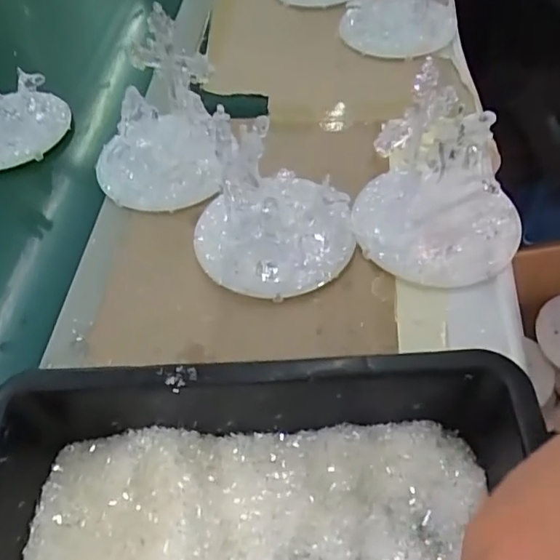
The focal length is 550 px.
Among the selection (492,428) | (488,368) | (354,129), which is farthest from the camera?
(354,129)

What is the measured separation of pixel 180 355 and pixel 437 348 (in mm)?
185

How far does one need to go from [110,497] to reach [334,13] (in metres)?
0.582

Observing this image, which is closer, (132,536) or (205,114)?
(132,536)

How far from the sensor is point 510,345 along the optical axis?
15.88 inches

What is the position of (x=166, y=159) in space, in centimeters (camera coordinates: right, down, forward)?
(-10.3, -10.9, 50.2)

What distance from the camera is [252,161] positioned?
436mm

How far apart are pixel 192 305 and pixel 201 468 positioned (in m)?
0.142

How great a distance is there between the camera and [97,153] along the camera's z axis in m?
0.550

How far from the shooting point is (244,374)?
0.932ft

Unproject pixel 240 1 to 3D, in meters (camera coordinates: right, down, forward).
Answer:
(-0.065, -0.456, 0.904)

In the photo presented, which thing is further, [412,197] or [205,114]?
[205,114]

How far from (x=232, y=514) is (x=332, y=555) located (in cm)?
5.8

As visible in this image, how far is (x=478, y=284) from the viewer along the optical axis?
1.363 ft

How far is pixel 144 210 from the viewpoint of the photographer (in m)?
0.488

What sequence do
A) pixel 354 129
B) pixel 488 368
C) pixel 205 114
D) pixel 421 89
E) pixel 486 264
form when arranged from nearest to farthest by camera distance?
pixel 488 368
pixel 421 89
pixel 486 264
pixel 205 114
pixel 354 129

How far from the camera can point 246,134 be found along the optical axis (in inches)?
16.06

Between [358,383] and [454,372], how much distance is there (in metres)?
0.048

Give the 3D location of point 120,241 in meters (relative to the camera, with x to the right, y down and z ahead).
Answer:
(-0.134, -0.033, 0.464)

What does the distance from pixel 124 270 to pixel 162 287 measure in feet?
0.123

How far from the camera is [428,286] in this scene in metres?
0.415

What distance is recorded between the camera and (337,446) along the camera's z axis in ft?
1.036

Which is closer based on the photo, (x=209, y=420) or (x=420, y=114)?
(x=209, y=420)
